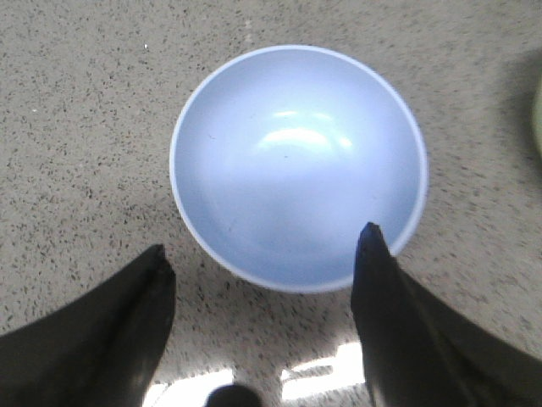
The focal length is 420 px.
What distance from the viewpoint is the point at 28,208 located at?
0.859 feet

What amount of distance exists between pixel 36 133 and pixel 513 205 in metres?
0.312

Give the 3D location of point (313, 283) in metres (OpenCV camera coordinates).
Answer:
(0.020, 0.047, 0.201)

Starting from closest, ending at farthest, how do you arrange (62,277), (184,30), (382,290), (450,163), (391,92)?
1. (382,290)
2. (391,92)
3. (62,277)
4. (450,163)
5. (184,30)

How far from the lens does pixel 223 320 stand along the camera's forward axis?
0.811ft

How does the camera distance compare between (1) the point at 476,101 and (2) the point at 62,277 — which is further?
(1) the point at 476,101

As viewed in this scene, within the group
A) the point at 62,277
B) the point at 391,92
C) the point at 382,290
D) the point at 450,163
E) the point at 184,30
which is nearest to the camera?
the point at 382,290

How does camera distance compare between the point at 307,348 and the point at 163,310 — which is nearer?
the point at 163,310

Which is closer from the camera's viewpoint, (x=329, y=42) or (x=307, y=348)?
(x=307, y=348)

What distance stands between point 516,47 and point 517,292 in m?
0.174

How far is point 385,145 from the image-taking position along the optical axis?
0.241 metres

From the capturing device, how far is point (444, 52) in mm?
301

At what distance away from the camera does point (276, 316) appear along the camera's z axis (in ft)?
0.816

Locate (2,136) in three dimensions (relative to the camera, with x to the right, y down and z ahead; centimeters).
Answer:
(-17.5, -3.2, 27.4)

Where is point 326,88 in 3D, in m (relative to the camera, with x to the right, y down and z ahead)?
(0.033, -0.059, 0.252)

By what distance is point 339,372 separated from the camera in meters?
0.241

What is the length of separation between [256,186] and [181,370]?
0.114 meters

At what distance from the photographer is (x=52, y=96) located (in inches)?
11.16

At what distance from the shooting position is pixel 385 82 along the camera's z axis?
23.0cm

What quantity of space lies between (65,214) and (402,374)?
23.5 cm

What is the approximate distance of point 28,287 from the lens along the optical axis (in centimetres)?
24.9

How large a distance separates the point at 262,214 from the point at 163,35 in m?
0.150

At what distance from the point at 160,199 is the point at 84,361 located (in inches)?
7.85
